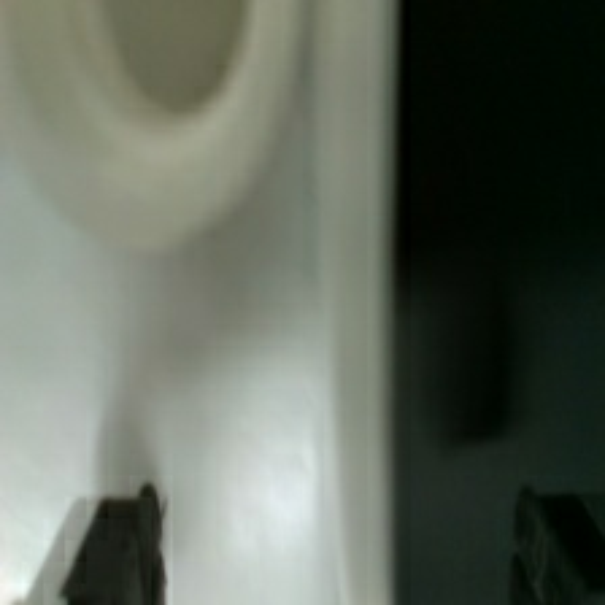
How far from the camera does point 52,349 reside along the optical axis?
84 millimetres

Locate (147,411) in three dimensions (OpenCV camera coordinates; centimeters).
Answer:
(-3.3, 1.3, 8.9)

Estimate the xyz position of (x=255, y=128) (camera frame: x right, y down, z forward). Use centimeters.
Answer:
(-1.0, -1.8, 7.9)

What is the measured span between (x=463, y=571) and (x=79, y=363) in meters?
0.092

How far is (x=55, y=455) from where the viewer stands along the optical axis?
0.089 metres

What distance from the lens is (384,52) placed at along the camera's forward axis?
7.9 cm

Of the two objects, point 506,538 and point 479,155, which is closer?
point 479,155

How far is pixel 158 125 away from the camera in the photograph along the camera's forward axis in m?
0.077

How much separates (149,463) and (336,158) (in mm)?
53

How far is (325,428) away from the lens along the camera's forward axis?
9.4cm

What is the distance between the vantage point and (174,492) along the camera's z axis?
93mm

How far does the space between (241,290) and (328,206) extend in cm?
2.0

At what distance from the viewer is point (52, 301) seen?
8.2 centimetres

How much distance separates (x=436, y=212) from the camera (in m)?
0.086

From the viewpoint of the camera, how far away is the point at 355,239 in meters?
0.086

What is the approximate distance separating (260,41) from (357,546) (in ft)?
0.220

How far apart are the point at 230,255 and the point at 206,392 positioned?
0.018 metres

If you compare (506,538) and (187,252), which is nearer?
(187,252)

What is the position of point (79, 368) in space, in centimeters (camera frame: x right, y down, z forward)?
(-4.5, 0.8, 8.6)
